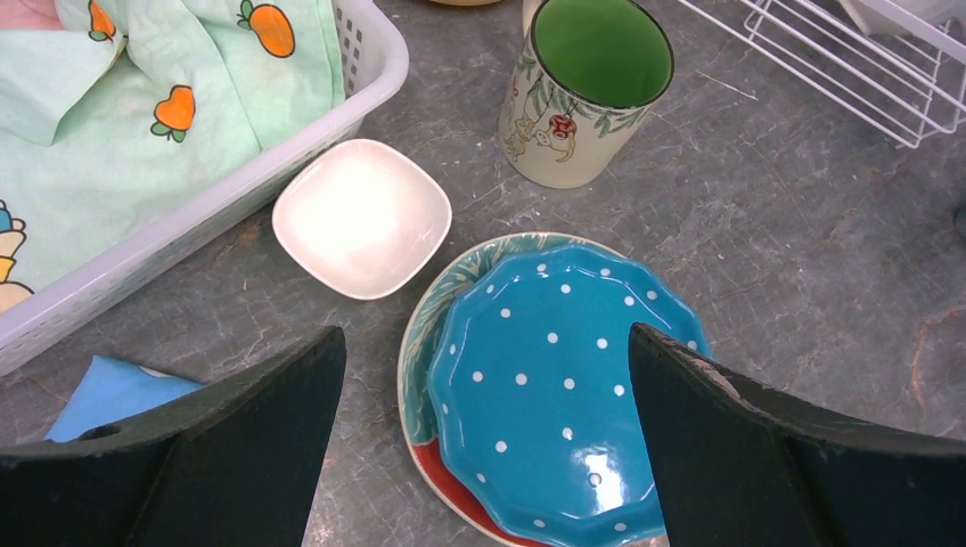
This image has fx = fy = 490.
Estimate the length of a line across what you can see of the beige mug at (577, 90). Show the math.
Physical size ~ 9.5 cm
Edges: (513, 77), (649, 106)
Size in the image = sqrt((649 - 513)**2 + (106 - 77)**2) = 139 px
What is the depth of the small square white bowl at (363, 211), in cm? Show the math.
Physical size ~ 10.2 cm
Edges: (313, 275), (411, 161)
Size in the image = sqrt((411 - 313)**2 + (275 - 161)**2) = 150 px
Distance = focal length * physical size / size in the image = 490 * 10.2 / 150 = 33.3 cm
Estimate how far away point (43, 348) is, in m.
0.30
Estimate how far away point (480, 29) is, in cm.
45.0
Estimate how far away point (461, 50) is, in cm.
43.9
